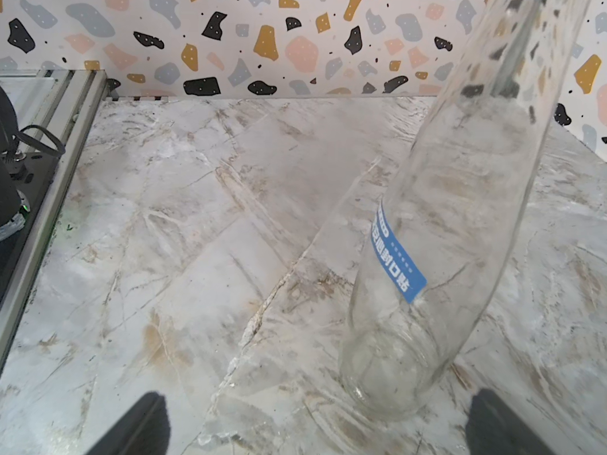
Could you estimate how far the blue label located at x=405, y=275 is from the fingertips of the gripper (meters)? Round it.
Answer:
0.10 m in a straight line.
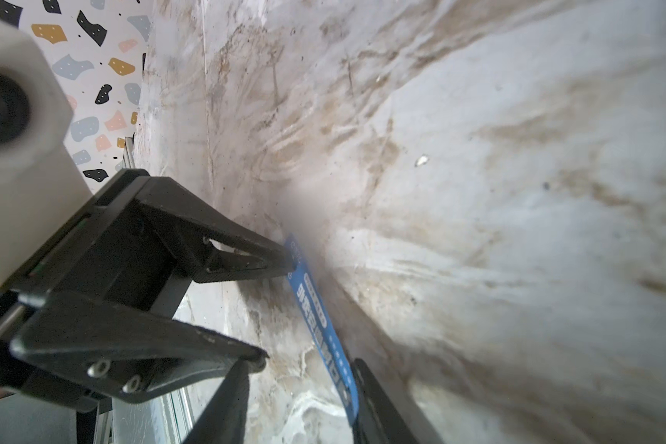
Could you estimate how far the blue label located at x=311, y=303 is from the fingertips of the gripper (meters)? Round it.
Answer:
0.03 m in a straight line.
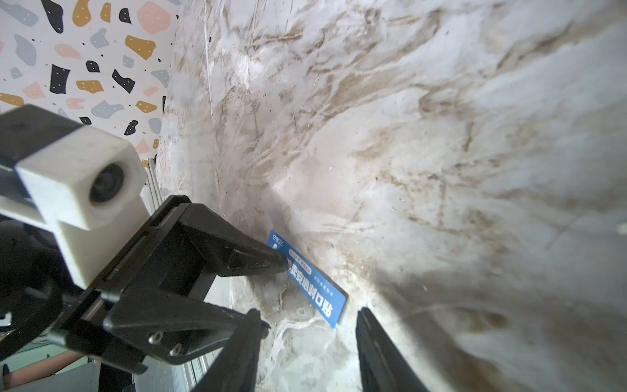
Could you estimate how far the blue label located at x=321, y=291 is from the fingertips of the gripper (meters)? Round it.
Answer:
0.04 m in a straight line.
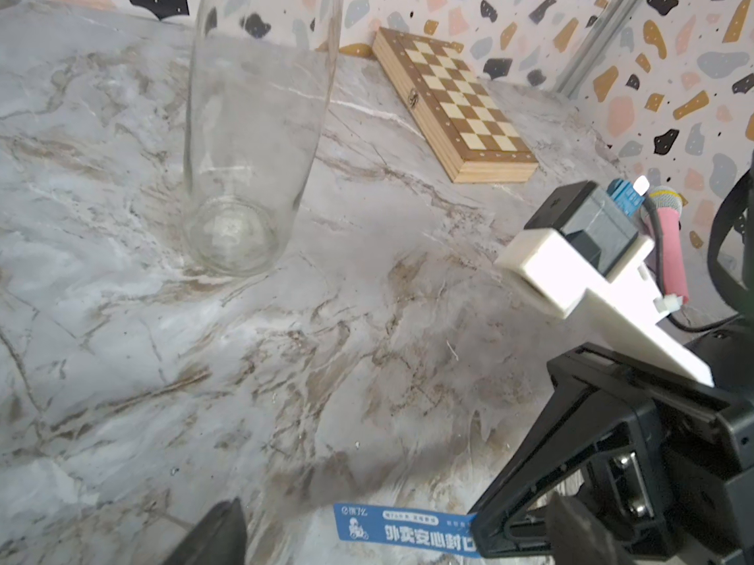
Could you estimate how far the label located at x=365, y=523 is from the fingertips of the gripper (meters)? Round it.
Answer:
0.13 m in a straight line.
